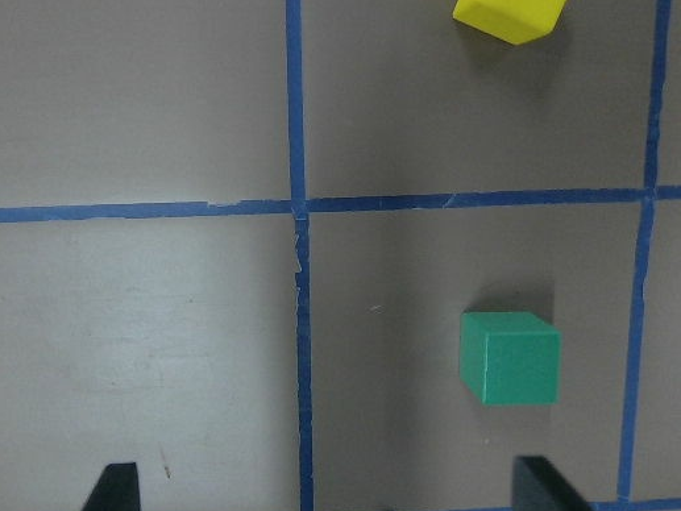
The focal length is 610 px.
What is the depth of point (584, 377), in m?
0.45
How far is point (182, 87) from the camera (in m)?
0.41
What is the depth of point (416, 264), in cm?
42.9
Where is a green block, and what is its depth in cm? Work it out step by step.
Pixel: (509, 349)
Endpoints: (460, 358), (559, 358)
Size in pixels = 559 - 460 = 99 px
Physical size: about 6.6 cm
Depth = focal length * physical size / size in pixels = 610 * 6.6 / 99 = 40.7 cm
